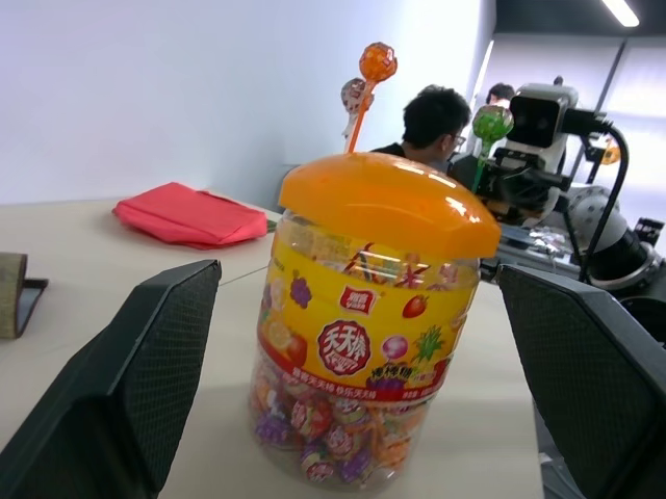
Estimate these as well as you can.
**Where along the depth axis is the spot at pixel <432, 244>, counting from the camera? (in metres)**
The spot at pixel <432, 244> sits about 0.20 metres away.

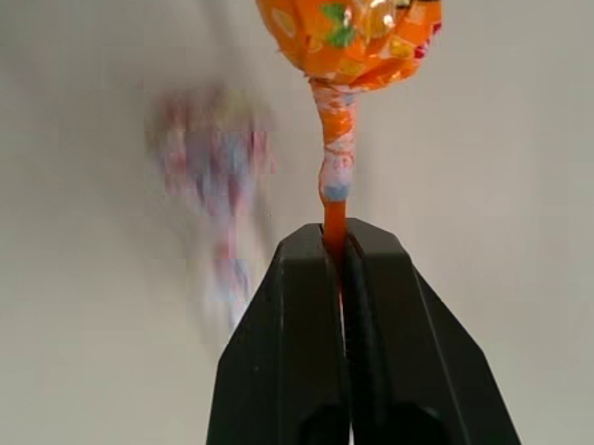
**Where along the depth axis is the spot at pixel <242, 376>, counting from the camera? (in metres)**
The spot at pixel <242, 376> sits about 0.06 metres away.

